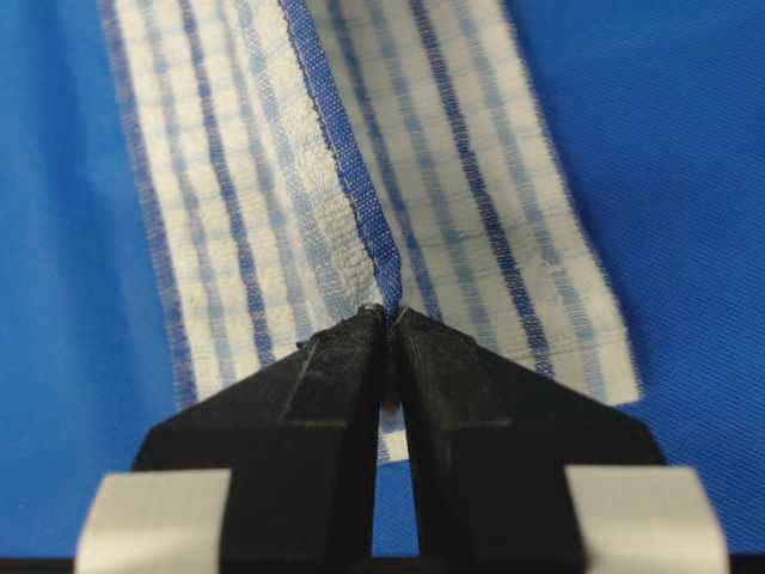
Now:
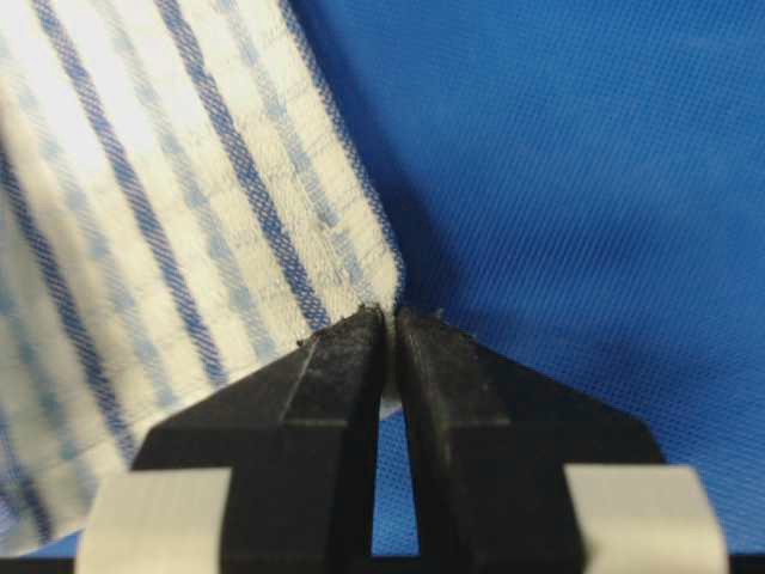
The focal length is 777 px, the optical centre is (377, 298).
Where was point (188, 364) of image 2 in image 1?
hidden
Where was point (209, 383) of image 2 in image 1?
hidden
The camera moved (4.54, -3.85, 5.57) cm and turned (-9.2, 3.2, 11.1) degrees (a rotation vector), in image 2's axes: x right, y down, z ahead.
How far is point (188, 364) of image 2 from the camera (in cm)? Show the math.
In image 1: hidden, so can't triangulate
Depth ≈ 18.0 cm
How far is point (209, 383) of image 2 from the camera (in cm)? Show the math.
In image 1: hidden, so can't triangulate
Depth ≈ 17.9 cm
